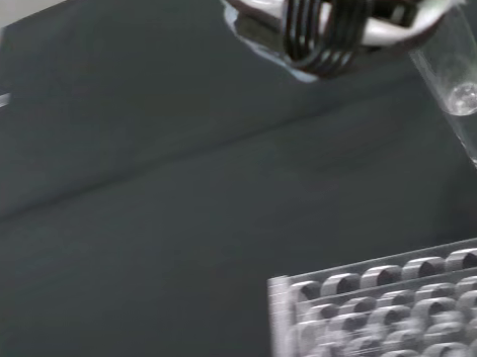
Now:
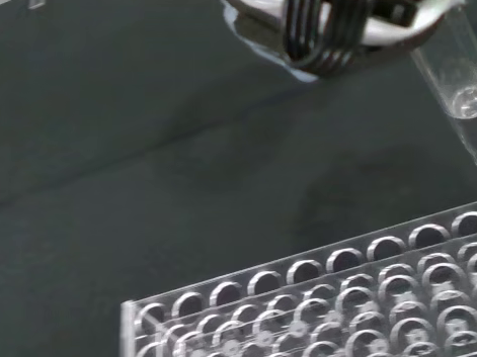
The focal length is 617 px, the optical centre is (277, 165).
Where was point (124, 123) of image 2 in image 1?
[250, 99]
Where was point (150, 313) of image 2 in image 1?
[295, 291]
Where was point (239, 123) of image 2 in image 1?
[371, 103]
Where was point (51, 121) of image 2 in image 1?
[176, 95]
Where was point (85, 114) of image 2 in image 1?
[210, 89]
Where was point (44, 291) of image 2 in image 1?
[176, 261]
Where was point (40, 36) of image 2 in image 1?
[162, 10]
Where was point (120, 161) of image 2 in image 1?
[247, 136]
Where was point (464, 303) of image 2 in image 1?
out of view
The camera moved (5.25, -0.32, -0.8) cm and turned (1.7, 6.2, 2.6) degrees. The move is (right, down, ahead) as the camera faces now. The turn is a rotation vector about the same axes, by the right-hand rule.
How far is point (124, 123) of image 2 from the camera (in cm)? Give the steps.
Same point in image 1: (250, 99)
Lens distortion: small
Corrected for the turn = (250, 99) rotated by (-1.7, -6.2, -2.6) degrees = (180, 120)
Shift in x = 180 - 124 = 56 px
Pixels from centre = 180 - 277 = -97 px
Depth = (focal length * move right - pixels from centre * move ahead) / shift = (617 * 5.25 - (-97) * (-0.8)) / 56 = (3239.25 - 77.6) / 56 = 3161.65 / 56 = 56.5 cm
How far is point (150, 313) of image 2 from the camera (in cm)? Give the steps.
Same point in image 1: (295, 291)
Lens distortion: small
Corrected for the turn = (295, 291) rotated by (-1.7, -6.2, -2.6) degrees = (234, 311)
Shift in x = 234 - 150 = 84 px
Pixels from centre = 234 - 277 = -43 px
Depth = (focal length * move right - pixels from centre * move ahead) / shift = (617 * 5.25 - (-43) * (-0.8)) / 84 = (3239.25 - 34.4) / 84 = 3204.85 / 84 = 38.2 cm
